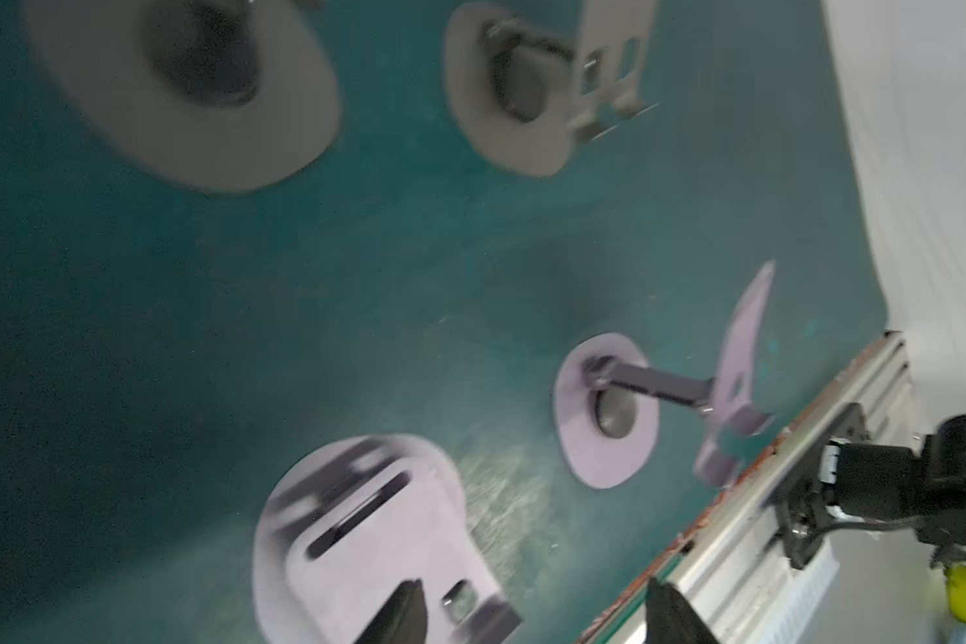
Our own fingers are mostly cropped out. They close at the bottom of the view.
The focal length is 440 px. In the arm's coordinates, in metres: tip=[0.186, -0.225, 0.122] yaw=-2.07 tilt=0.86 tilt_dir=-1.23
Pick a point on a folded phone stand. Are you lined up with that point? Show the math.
Folded phone stand: at (369, 525)
Going straight down, the gripper lands at: (395, 530)
Gap right in the picture ≈ -0.010 m
Gap up in the picture ≈ 0.004 m
Picture right, in the arm's axes = (cos(yaw), sin(yaw)) = (cos(-2.07), sin(-2.07)) = (-0.479, -0.878)
Picture up, in the arm's axes = (-sin(yaw), cos(yaw)) = (0.878, -0.479)
Move = gap right × picture right + gap up × picture up = -0.010 × (-0.479, -0.878) + 0.004 × (0.878, -0.479) = (0.008, 0.007) m
Goal = tip + move = (0.186, -0.225) + (0.008, 0.007) = (0.194, -0.218) m
Length of the move = √(0.008² + 0.007²) = 0.011 m
Lined up (within 0.02 m)? 0.011 < 0.02, so yes
